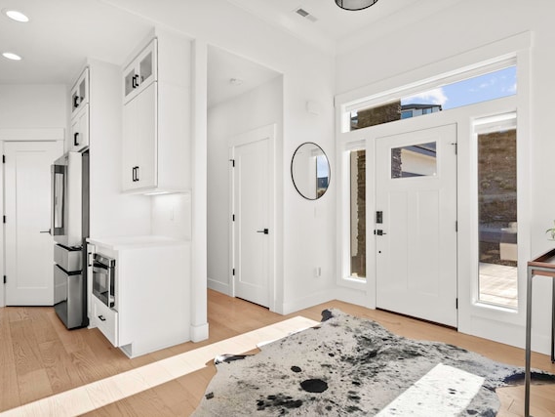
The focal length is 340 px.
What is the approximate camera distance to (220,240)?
4.76 meters

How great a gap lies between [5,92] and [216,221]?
296 cm

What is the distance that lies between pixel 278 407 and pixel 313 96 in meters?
3.33

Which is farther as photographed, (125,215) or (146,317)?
(125,215)

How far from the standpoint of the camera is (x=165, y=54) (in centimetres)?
295

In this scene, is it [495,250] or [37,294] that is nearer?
[495,250]

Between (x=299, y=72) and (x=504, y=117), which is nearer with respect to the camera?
(x=504, y=117)

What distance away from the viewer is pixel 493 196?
118 inches

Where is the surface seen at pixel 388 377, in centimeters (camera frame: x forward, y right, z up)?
(228, 76, -116)

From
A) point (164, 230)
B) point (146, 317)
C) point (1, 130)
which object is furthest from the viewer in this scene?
point (1, 130)

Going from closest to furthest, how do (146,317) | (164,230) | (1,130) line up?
(146,317) < (164,230) < (1,130)

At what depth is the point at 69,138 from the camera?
167 inches

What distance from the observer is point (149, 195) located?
3.73 metres

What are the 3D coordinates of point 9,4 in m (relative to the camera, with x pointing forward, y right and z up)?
(2.60, -2.00, 1.52)

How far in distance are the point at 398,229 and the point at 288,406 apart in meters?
2.32

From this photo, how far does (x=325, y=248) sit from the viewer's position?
4.21 meters

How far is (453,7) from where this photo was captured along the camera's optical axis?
3.20 meters

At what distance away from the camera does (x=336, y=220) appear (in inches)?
169

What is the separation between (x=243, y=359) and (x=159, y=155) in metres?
1.81

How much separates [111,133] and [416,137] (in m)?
3.15

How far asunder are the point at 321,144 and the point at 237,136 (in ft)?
3.65

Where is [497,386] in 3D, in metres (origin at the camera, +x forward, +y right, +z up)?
(2.15, 1.44, -1.16)

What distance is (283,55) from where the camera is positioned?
3.77m
